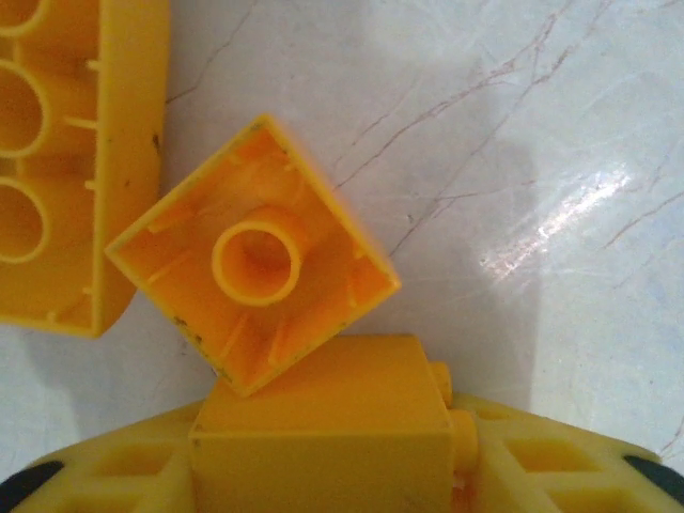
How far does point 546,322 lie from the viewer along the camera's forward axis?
0.09m

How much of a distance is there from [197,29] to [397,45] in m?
0.04

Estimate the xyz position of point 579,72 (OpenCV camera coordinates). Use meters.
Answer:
(0.044, -0.033, 0.075)

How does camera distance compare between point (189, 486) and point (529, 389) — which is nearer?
point (189, 486)

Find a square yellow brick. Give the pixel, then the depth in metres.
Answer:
[253,258], 0.074 metres

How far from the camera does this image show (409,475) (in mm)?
61

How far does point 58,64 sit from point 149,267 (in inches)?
1.32

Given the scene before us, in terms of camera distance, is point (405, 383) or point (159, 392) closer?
point (405, 383)

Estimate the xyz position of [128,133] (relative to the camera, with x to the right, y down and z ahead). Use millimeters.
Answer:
(-32, -19, 64)

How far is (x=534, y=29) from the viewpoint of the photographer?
73 mm

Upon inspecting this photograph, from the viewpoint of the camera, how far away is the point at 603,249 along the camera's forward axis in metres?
0.08

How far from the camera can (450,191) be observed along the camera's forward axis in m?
0.08

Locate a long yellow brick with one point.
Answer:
(63, 160)

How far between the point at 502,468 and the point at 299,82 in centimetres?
7.1

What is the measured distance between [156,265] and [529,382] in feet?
0.26

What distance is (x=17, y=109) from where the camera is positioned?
6.4cm

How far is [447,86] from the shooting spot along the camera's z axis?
76 millimetres

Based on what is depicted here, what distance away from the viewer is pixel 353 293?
67 millimetres
